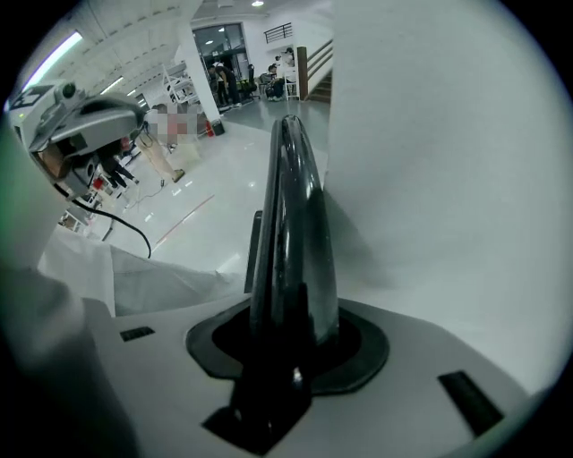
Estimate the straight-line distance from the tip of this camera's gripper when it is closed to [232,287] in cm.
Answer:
102.9

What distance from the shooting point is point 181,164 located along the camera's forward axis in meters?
2.071

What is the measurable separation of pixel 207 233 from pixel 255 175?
86.4 centimetres

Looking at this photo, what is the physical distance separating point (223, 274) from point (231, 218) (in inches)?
21.15

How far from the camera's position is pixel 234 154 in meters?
1.914

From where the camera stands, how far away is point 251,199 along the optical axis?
1372mm

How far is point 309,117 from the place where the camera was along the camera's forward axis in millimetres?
1813

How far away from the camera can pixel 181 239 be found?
1.202 m

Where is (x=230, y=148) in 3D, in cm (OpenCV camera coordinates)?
(-102.1, -138.7, 205.1)

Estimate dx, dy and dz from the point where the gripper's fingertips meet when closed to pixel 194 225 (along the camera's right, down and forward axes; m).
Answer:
(-0.996, -0.074, 1.163)

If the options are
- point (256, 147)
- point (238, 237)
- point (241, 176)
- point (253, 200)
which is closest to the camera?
point (238, 237)

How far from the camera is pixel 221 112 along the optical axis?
2794 mm

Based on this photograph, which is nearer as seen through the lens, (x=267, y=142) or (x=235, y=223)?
(x=235, y=223)

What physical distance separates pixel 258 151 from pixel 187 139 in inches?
50.94

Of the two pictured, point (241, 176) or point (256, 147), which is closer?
point (241, 176)

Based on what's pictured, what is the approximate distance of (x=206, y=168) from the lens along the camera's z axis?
180.9 cm

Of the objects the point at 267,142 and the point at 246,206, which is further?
the point at 267,142

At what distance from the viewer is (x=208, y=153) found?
2087 millimetres

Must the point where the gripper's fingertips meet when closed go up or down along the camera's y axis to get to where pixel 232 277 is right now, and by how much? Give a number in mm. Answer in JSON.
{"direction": "down", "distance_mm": 340}

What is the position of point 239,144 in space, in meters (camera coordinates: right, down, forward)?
(-0.874, -1.464, 2.084)

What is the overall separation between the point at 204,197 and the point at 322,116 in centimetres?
215.7

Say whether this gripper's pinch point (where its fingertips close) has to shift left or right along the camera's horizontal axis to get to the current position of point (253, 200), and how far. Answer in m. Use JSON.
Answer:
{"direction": "left", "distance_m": 0.359}

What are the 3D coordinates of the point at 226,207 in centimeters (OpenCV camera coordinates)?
(-67.1, -22.0, 135.4)

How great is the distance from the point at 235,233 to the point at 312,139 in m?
1.340

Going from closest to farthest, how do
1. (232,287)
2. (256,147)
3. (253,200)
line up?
(232,287) < (253,200) < (256,147)

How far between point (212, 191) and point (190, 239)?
64.0 centimetres

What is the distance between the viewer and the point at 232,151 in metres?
1.976
